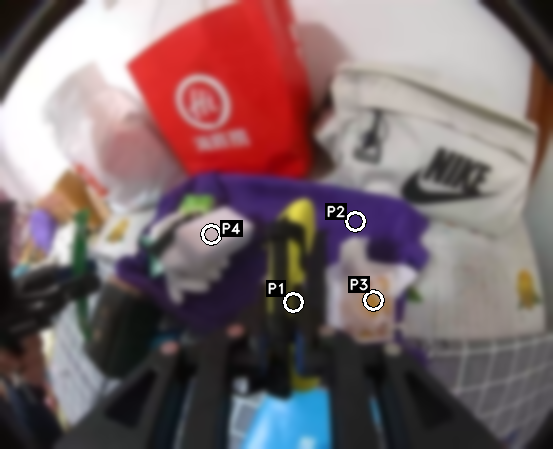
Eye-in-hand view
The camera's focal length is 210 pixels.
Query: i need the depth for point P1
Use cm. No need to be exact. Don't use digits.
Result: ten centimetres
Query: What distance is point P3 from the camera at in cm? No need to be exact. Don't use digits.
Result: seventeen centimetres
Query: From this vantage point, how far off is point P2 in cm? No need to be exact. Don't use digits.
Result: twenty-five centimetres
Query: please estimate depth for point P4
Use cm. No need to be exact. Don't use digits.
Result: twenty-two centimetres
